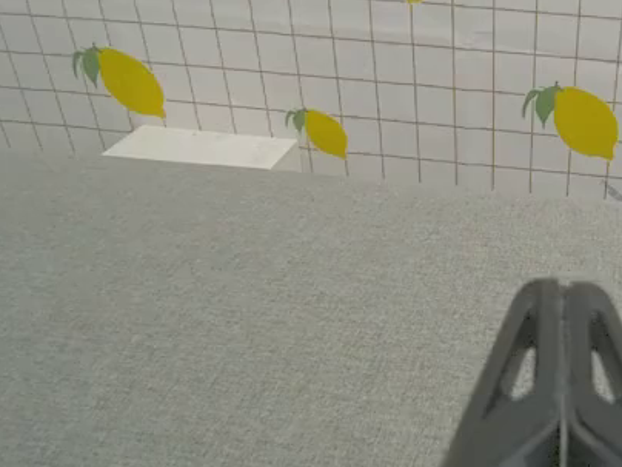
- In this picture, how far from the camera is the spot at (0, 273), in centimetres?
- 39.5 centimetres.
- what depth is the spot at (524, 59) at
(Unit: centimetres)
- Around 87.1 centimetres.
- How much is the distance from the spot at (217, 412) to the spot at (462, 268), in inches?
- About 5.1 inches.
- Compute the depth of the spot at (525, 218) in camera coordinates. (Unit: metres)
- 0.399 metres from the camera.
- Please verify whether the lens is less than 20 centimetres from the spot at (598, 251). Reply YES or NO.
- NO
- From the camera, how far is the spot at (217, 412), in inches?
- About 11.6 inches.
